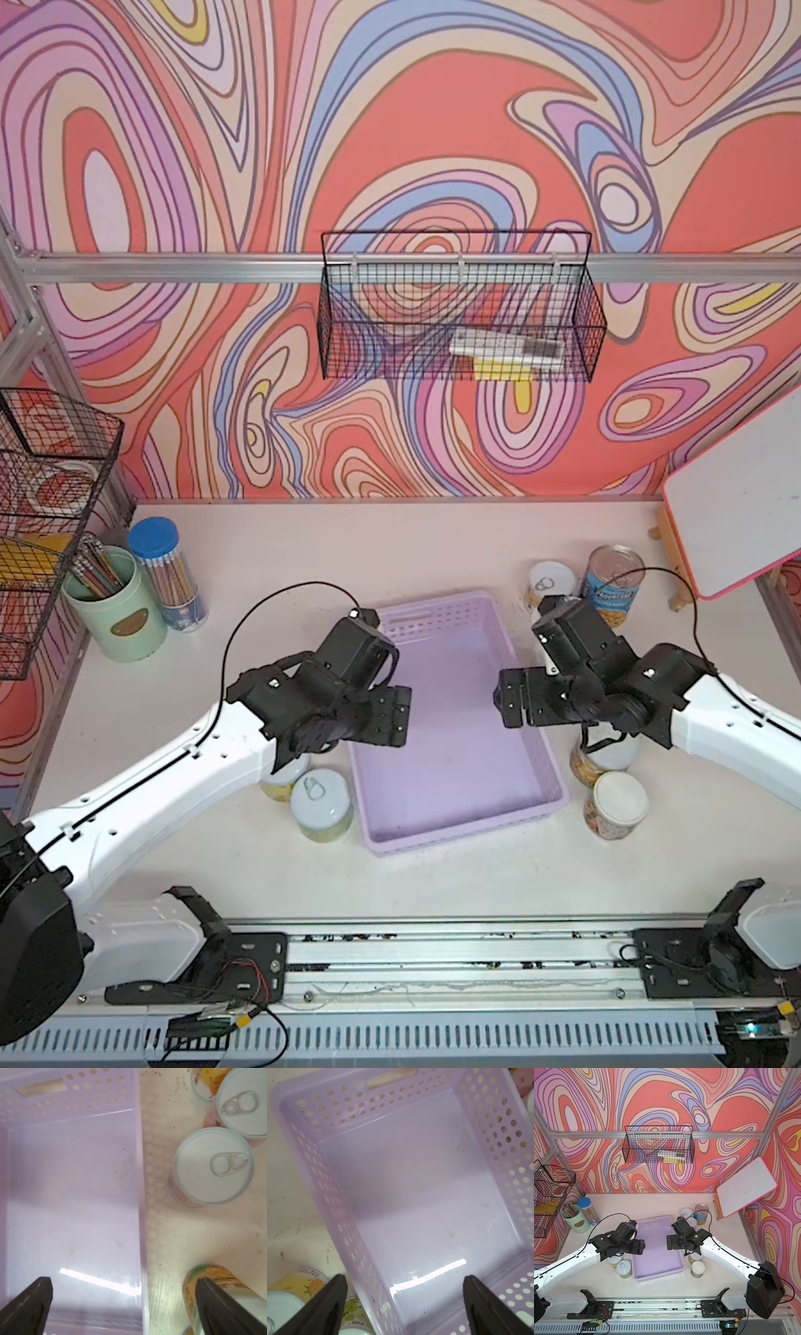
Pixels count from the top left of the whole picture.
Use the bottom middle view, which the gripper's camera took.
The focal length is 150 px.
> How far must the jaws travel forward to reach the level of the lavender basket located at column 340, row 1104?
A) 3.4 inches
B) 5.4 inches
B) 5.4 inches
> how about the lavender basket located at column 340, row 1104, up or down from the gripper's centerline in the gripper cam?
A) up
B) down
A) up
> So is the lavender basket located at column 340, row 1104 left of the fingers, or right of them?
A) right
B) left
B) left
